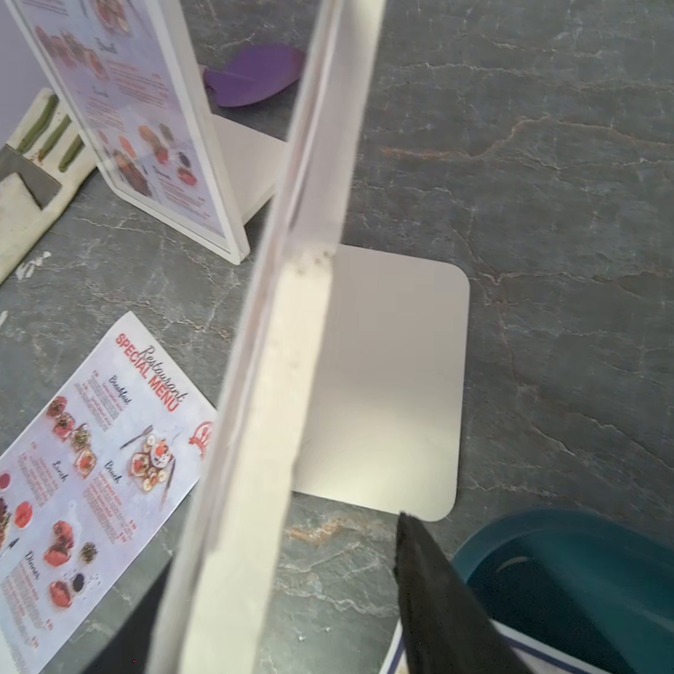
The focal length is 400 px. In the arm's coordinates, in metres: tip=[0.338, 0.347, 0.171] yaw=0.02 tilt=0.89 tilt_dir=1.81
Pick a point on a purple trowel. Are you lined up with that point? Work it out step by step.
Purple trowel: at (264, 68)
Going straight down, the gripper lands at: (307, 544)
Offset right in the image ≈ -0.080 m
Offset up in the image ≈ 0.352 m
Image right, in the arm's axes = (cos(yaw), sin(yaw)) = (cos(0.02), sin(0.02)) = (1.000, 0.020)
Image up, in the arm's axes = (-sin(yaw), cos(yaw)) = (-0.020, 1.000)
Move = offset right × image right + offset up × image up = -0.080 × (1.000, 0.020) + 0.352 × (-0.020, 1.000) = (-0.087, 0.350) m
New position = tip + move = (0.338, 0.347) + (-0.087, 0.350) = (0.251, 0.697) m
Length of the move = √((-0.087)² + 0.350²) = 0.361 m
Lined up (within 0.02 m)? 0.361 ≥ 0.02, so no
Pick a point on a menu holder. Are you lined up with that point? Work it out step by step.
Menu holder: at (192, 167)
Going straight down, the gripper lands at: (307, 544)
Offset right in the image ≈ -0.094 m
Offset up in the image ≈ 0.187 m
Image right, in the arm's axes = (cos(yaw), sin(yaw)) = (cos(0.02), sin(0.02)) = (1.000, 0.020)
Image up, in the arm's axes = (-sin(yaw), cos(yaw)) = (-0.020, 1.000)
Move = offset right × image right + offset up × image up = -0.094 × (1.000, 0.020) + 0.187 × (-0.020, 1.000) = (-0.098, 0.185) m
New position = tip + move = (0.338, 0.347) + (-0.098, 0.185) = (0.240, 0.532) m
Length of the move = √((-0.098)² + 0.185²) = 0.209 m
Lined up (within 0.02 m)? 0.209 ≥ 0.02, so no
